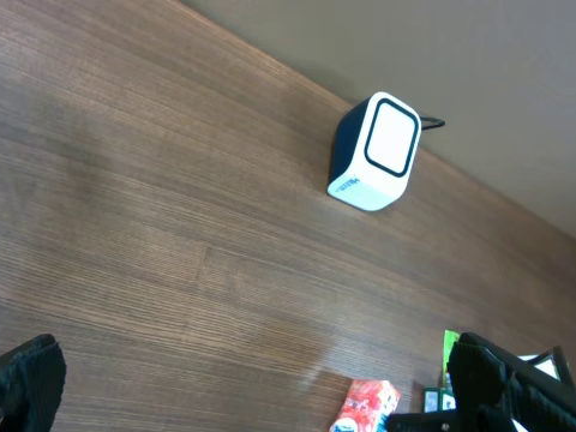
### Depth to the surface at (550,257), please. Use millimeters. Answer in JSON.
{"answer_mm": 778}

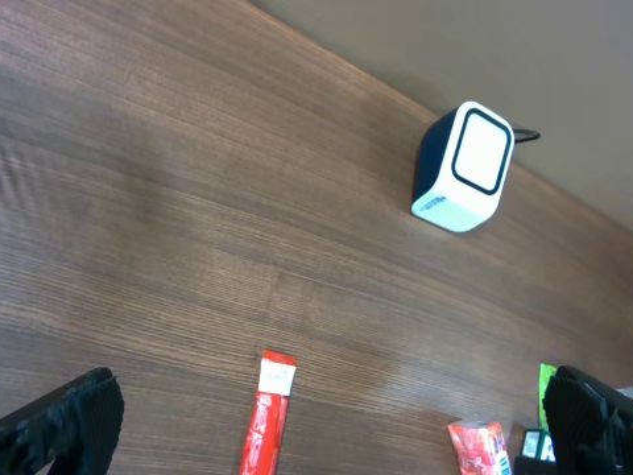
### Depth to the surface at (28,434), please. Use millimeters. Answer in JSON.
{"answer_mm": 70}

